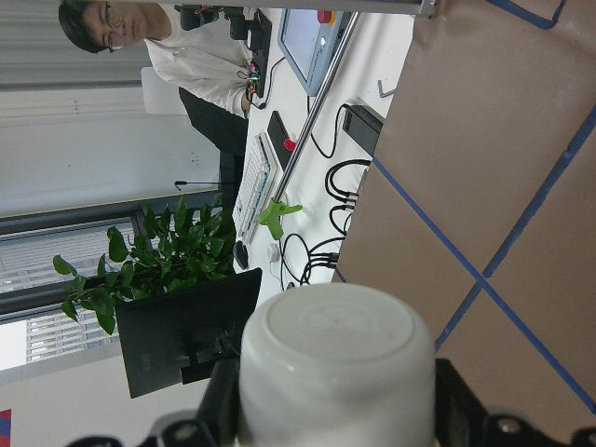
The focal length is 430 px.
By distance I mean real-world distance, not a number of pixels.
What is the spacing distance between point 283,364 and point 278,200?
0.873m

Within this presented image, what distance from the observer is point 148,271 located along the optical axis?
9.464ft

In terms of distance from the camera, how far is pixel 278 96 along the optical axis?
1.072m

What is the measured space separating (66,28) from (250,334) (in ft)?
4.602

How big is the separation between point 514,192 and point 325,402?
38.3 cm

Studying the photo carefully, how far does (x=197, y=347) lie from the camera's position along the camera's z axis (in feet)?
3.548

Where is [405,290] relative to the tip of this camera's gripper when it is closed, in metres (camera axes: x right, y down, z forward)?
(0.136, 0.036, 0.447)

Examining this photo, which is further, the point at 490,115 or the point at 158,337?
the point at 158,337

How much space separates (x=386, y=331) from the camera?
124 millimetres

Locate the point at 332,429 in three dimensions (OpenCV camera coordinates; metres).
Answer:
(0.008, 0.052, 0.108)

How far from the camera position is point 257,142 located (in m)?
1.193

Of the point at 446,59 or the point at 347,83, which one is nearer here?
the point at 446,59

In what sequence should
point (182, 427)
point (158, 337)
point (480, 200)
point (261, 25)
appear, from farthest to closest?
point (261, 25), point (158, 337), point (480, 200), point (182, 427)

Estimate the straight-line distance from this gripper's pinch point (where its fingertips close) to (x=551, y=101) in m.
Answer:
0.339

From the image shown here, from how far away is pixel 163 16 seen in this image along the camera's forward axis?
4.459 ft

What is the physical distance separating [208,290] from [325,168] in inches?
14.28

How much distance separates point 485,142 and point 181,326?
0.778 m

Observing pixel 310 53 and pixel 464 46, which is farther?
pixel 310 53

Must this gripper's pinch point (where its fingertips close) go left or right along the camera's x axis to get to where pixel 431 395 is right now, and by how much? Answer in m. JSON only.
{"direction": "right", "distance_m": 0.026}

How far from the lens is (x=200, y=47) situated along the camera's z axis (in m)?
1.447

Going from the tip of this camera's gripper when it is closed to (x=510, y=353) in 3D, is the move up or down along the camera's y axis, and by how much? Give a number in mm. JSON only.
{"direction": "down", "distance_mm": 80}

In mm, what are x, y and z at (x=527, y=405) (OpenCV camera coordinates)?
(237, 190, 450)

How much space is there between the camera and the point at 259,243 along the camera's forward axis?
1.393 meters

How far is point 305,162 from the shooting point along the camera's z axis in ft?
3.257

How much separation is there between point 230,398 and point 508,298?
1.300ft

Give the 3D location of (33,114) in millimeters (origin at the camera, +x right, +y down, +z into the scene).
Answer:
(-1913, -788, 3103)

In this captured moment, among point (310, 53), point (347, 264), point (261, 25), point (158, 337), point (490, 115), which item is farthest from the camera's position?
point (261, 25)
